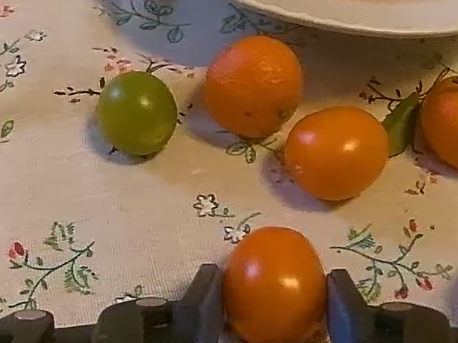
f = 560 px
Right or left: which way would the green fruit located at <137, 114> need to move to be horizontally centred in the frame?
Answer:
Right.
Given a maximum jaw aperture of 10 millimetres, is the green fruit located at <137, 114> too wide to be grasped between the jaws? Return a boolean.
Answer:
True
